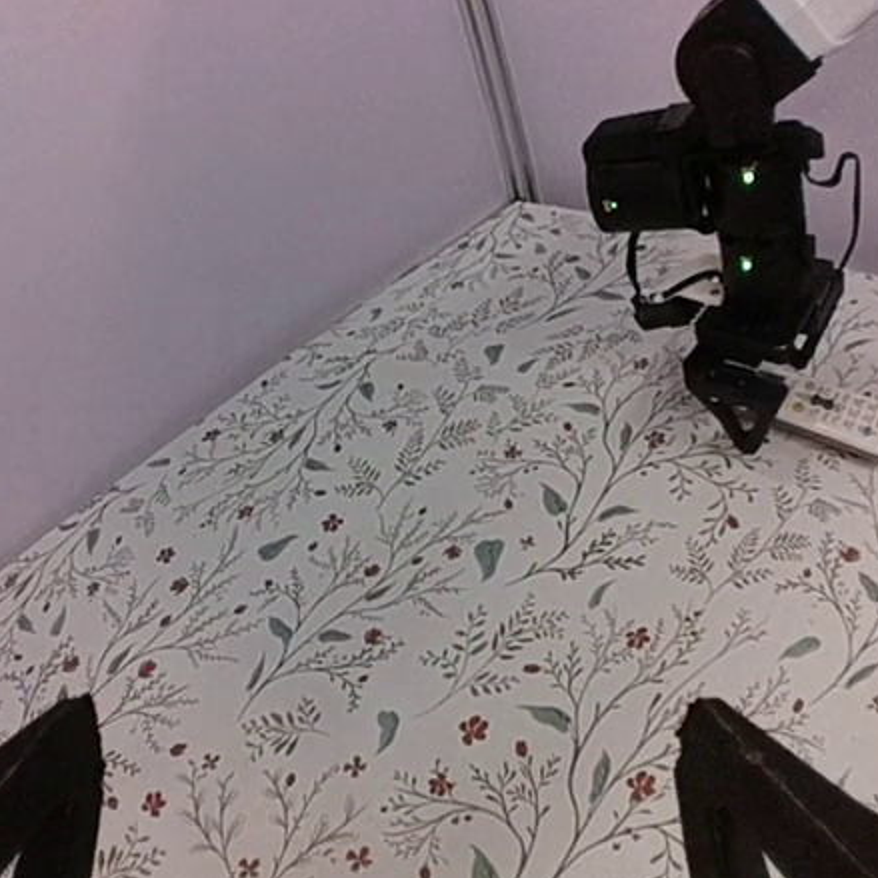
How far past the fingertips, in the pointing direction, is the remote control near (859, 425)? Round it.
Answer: 0.28 m.
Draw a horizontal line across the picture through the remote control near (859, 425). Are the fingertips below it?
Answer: Yes.
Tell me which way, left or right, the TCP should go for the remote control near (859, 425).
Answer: Right.
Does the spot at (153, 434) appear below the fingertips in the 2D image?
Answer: No.
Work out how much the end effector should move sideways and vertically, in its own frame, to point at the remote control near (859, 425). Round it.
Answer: 0.32 m to the right and 0.09 m down.
